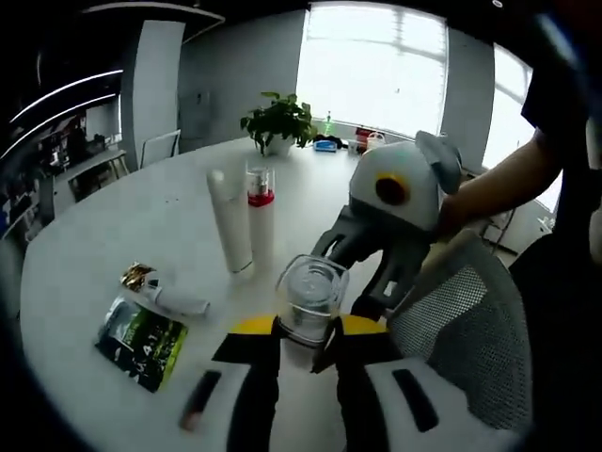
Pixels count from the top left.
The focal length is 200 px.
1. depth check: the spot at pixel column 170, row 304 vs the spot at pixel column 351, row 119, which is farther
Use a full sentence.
Between the spot at pixel column 170, row 304 and the spot at pixel column 351, row 119, the greater distance from the camera belongs to the spot at pixel column 351, row 119.
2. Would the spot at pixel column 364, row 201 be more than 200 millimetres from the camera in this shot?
No
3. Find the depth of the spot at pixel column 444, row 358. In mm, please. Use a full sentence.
The photo places the spot at pixel column 444, row 358 at a depth of 155 millimetres.
